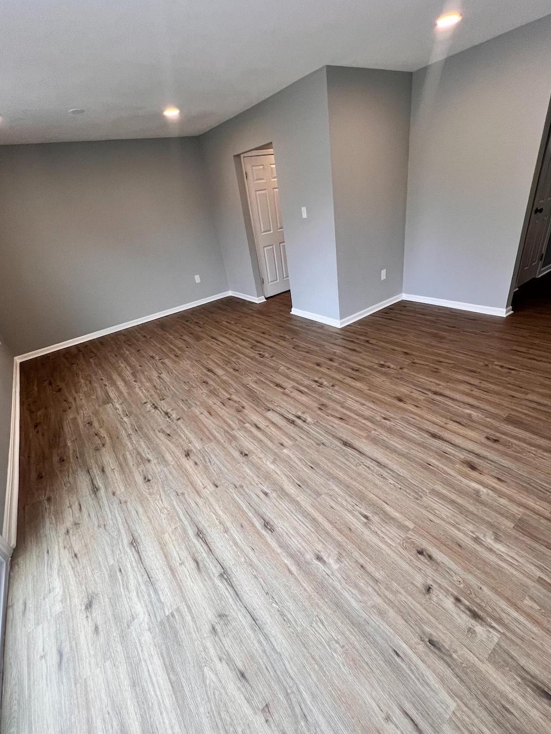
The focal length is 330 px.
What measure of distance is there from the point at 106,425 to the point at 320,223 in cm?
291

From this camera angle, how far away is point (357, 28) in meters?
2.22

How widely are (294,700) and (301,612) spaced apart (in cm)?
28

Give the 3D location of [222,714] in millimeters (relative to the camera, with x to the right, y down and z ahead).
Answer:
(-180, 1187, 1093)

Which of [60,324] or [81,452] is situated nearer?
[81,452]

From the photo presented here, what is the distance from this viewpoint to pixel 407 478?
1.87 m

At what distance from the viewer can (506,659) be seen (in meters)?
1.13

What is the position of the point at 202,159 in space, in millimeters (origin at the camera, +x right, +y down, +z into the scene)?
(-1102, -3131, 5054)

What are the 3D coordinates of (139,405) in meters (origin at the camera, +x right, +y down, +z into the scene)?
(-1.24, 0.35, 3.00)

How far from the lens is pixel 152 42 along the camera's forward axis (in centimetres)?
199

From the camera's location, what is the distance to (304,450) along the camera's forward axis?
220 centimetres

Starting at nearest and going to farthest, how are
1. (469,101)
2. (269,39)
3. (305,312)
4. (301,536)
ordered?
(301,536) < (269,39) < (469,101) < (305,312)

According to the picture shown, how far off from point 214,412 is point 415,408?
1.59 meters

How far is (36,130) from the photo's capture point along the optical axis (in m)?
3.37

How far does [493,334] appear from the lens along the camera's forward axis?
3264mm

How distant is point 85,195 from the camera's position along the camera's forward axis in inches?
170

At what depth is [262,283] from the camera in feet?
17.6

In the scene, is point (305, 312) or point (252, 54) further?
point (305, 312)

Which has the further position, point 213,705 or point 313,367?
point 313,367

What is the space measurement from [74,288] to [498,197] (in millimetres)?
5116

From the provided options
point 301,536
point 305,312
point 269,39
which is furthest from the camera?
point 305,312

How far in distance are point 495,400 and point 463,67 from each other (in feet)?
10.2

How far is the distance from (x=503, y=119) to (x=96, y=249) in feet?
15.8
